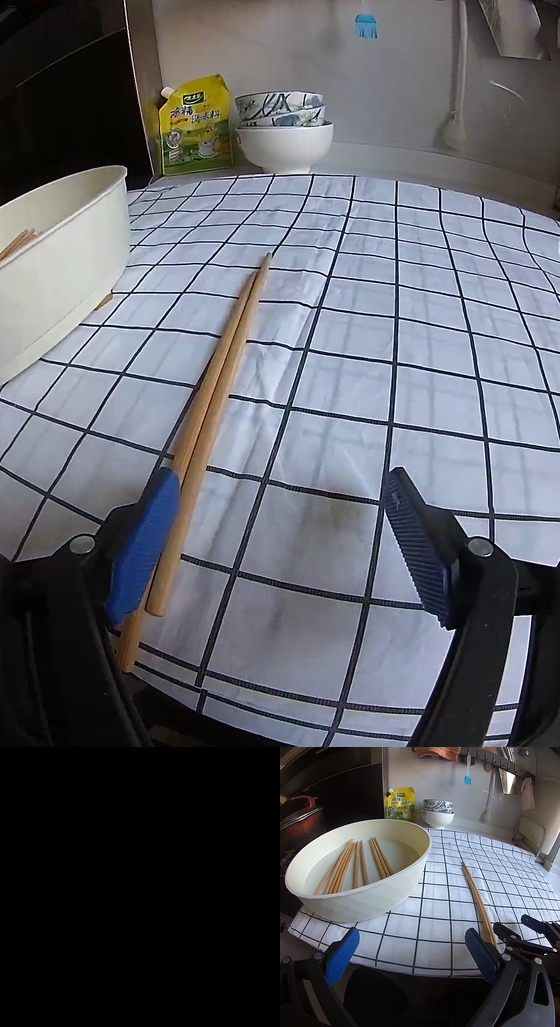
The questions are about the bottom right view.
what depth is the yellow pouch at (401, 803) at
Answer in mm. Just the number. 506
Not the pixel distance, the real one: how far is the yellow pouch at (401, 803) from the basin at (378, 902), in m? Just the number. 0.532
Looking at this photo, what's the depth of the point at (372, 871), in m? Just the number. 0.234
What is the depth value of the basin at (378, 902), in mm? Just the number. 152
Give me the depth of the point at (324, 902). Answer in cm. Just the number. 11.5
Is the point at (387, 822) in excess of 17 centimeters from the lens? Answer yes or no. yes
